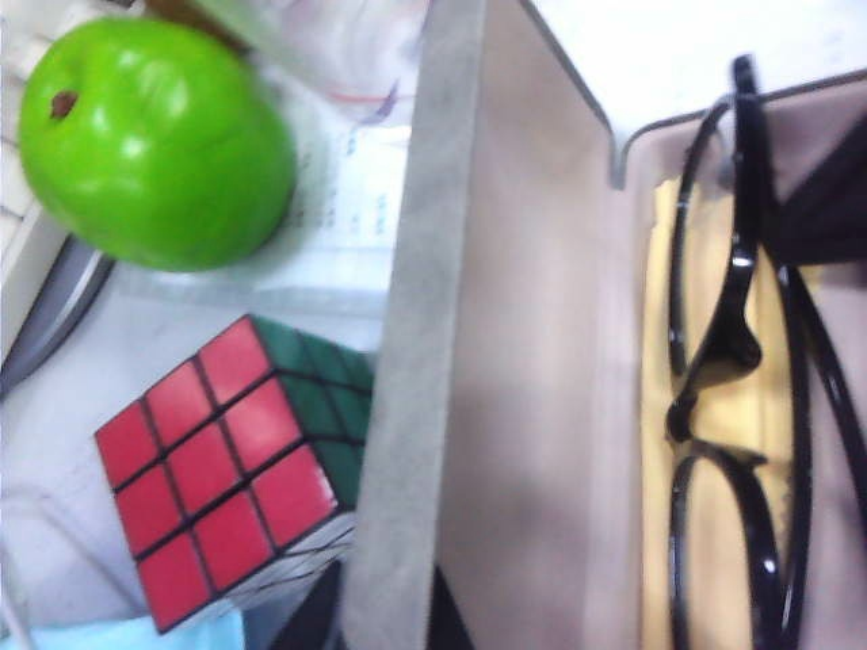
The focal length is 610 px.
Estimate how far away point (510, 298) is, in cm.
12.5
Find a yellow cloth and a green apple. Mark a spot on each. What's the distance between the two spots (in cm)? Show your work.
Yellow cloth: at (748, 412), depth ≈ 14.0 cm
Green apple: at (157, 149), depth ≈ 17.1 cm
Difference across the image ≈ 16.3 cm
Depth difference = 17.1 - 14.0 = 3.1 cm
Distance = √(difference across the image² + depth difference²) = √(16.3² + 3.1²) = 16.6 cm
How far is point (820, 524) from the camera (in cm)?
13.1
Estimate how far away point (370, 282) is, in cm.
20.4
